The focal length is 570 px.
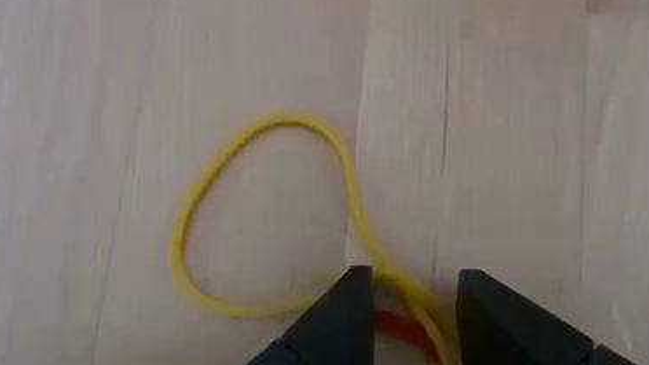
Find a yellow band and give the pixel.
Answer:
[274, 217]

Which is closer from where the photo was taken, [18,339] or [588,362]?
[588,362]

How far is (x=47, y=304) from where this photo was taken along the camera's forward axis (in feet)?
0.33

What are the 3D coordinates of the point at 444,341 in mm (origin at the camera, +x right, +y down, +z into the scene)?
(21, 27, 96)

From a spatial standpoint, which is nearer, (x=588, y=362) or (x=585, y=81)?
(x=588, y=362)

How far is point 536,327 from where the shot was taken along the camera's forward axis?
0.08 metres

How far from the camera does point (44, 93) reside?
109mm

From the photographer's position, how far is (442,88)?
4.15 inches

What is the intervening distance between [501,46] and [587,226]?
0.121 ft

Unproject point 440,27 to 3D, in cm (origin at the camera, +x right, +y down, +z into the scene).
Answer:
(2.2, -3.0, 10.8)

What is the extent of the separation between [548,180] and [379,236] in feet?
0.11

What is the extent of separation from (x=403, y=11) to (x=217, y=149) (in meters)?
0.04

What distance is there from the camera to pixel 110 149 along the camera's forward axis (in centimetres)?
10.6

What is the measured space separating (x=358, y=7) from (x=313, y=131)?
0.086ft

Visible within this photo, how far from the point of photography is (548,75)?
10.5 centimetres

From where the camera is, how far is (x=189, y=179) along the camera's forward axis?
10.4 cm

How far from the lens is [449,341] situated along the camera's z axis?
96 mm
